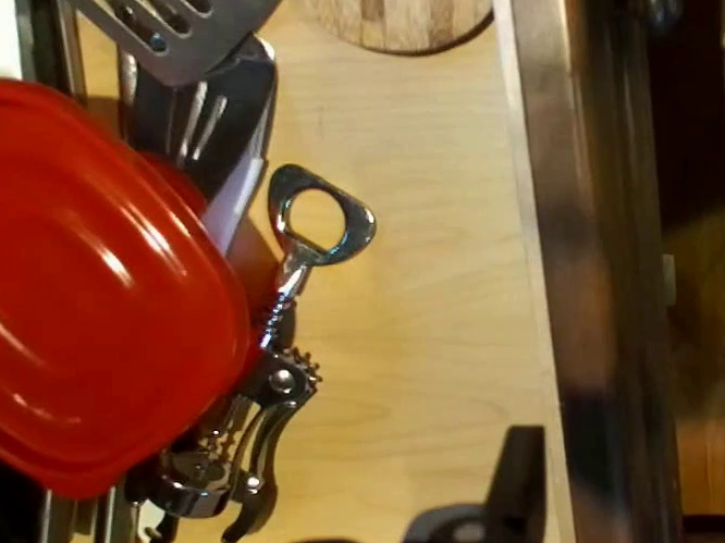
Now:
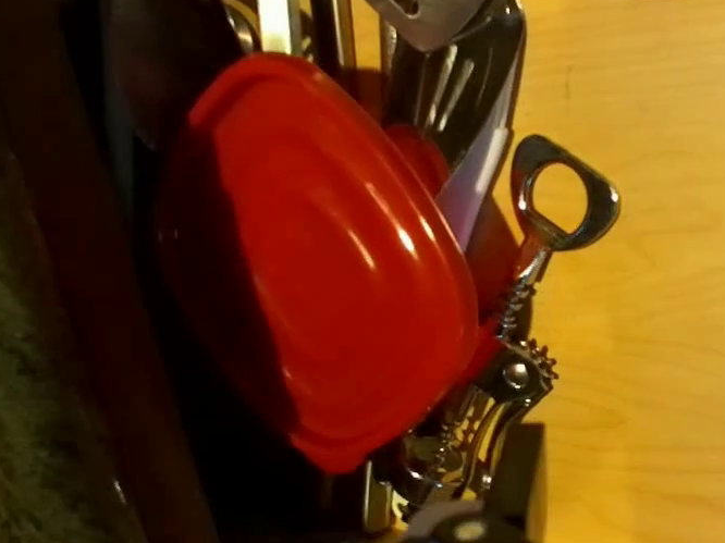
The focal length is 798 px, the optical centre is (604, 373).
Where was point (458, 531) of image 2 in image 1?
on the gripper
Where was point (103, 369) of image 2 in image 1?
out of view
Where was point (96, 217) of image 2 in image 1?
out of view
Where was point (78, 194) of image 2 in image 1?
out of view
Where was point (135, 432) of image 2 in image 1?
out of view
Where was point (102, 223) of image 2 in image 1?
out of view
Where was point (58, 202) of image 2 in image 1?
out of view
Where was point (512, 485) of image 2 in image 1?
on the gripper
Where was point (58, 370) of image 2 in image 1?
out of view
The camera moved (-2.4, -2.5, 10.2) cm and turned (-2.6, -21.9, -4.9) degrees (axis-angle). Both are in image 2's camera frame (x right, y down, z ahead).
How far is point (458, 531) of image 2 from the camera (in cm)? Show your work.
Match in image 1: it moves with the camera, so can't triangulate
Estimated depth ≈ 11.5 cm
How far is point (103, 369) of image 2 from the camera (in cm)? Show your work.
Match in image 1: out of view, so can't triangulate
Estimated depth ≈ 29.4 cm
